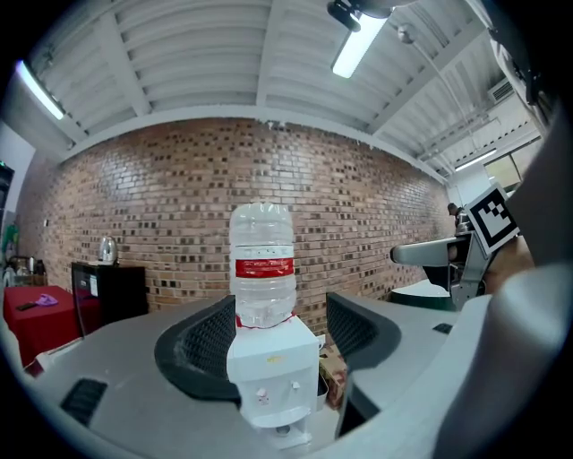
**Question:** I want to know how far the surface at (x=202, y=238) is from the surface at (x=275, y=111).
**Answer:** approx. 1523 millimetres

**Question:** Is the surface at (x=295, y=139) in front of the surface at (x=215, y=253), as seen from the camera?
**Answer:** no

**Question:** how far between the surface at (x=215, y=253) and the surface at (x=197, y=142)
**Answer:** approx. 1001 millimetres

